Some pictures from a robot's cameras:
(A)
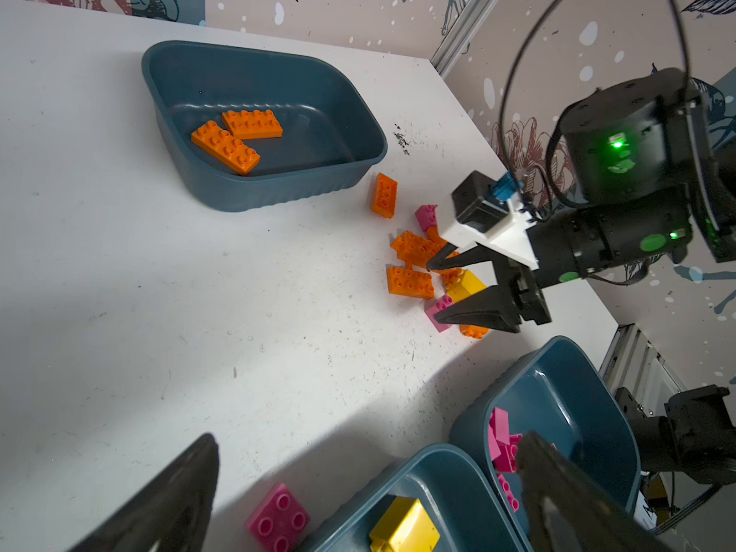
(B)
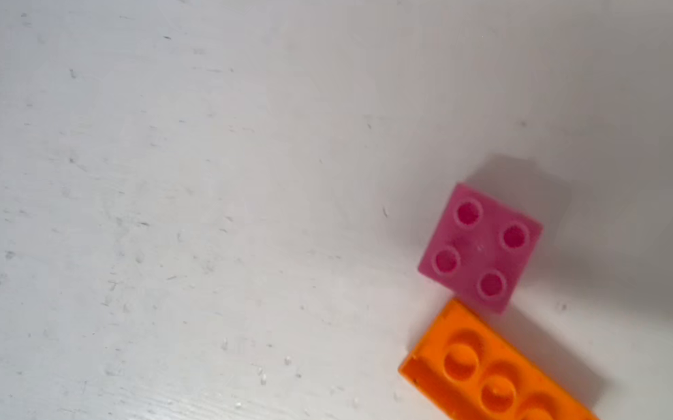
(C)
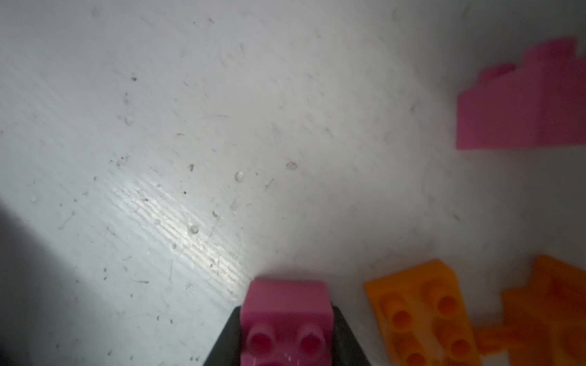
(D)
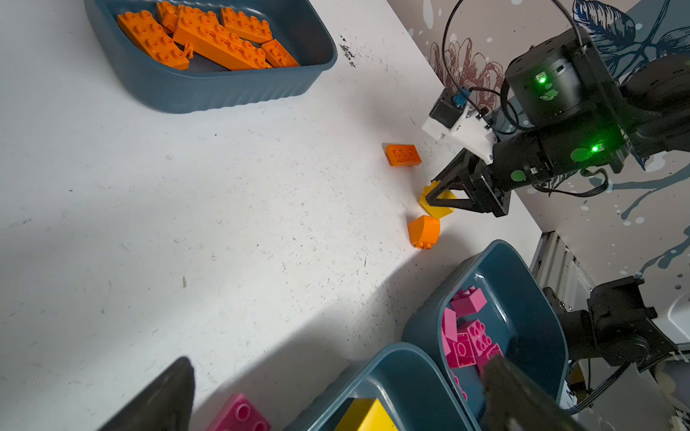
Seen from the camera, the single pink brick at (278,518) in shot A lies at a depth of 0.220 meters.
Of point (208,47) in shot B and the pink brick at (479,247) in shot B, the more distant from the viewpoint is point (208,47) in shot B.
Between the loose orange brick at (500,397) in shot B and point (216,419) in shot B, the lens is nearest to the loose orange brick at (500,397) in shot B.
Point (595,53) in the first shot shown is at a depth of 0.570 meters.
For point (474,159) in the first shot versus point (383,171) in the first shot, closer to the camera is point (383,171) in the first shot.
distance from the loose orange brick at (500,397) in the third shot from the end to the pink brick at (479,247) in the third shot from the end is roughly 0.051 meters
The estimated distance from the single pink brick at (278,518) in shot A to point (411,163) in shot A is 0.472 meters.
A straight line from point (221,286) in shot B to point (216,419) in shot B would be 0.051 meters long.
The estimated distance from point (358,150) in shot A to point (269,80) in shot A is 0.136 meters.
